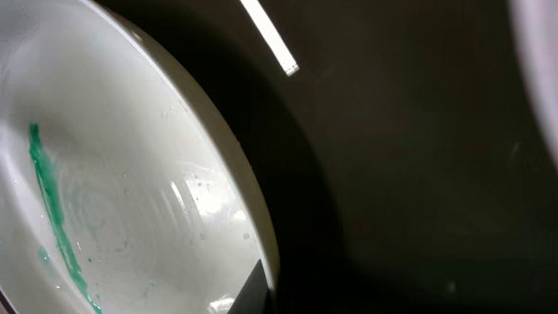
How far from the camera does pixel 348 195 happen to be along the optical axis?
0.080 metres

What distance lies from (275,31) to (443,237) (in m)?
0.065

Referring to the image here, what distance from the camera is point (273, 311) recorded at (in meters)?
0.069

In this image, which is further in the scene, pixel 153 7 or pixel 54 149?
pixel 54 149

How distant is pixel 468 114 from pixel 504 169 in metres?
0.014

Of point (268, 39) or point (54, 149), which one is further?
point (54, 149)

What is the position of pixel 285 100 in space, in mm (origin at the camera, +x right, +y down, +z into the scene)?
(2, -15, 80)

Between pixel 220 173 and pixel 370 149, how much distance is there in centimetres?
4.7

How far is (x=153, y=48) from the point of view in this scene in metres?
0.090

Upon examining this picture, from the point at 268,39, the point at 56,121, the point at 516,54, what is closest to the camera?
the point at 516,54

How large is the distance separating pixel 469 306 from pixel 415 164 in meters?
0.039

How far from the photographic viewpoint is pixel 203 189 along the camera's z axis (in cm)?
10.3

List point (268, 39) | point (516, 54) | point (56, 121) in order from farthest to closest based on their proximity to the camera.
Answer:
point (56, 121) > point (268, 39) > point (516, 54)

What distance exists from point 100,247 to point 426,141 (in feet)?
0.473

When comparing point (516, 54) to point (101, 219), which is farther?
point (101, 219)

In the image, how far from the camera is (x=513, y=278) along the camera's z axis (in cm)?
6.9

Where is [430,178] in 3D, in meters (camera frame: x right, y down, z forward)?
(0.035, 0.005, 0.070)

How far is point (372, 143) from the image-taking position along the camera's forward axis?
7.4cm

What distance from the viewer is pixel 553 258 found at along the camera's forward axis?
64 millimetres

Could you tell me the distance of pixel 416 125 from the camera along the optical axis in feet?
0.224

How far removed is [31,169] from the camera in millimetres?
145

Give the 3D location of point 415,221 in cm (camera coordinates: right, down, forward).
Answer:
(3.4, 1.6, 7.5)
